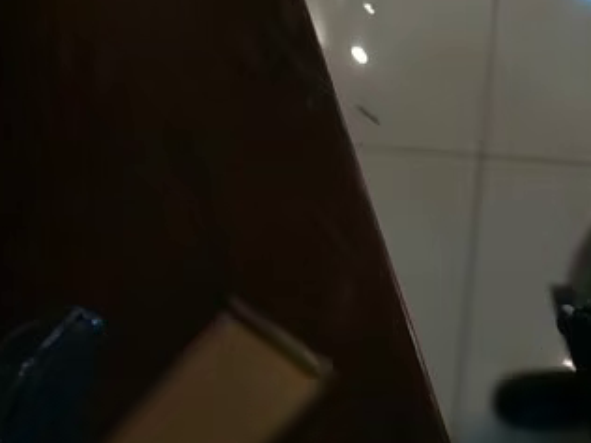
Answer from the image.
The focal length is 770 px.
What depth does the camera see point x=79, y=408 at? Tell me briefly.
Point x=79, y=408 has a depth from the camera of 0.095 m.
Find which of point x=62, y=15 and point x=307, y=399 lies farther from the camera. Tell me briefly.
Measured from the camera, the farther of point x=62, y=15 and point x=307, y=399 is point x=62, y=15.
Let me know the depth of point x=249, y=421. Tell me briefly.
In this image, the depth of point x=249, y=421 is roughly 0.228 m.
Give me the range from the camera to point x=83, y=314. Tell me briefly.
Looking through the camera, point x=83, y=314 is about 0.103 m away.
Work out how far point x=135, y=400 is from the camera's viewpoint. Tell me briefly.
The range from the camera to point x=135, y=400 is 0.236 m.
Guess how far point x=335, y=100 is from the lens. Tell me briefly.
The camera sees point x=335, y=100 at a depth of 0.292 m.
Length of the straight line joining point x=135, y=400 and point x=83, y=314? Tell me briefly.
The distance separating point x=135, y=400 and point x=83, y=314 is roughly 0.142 m.
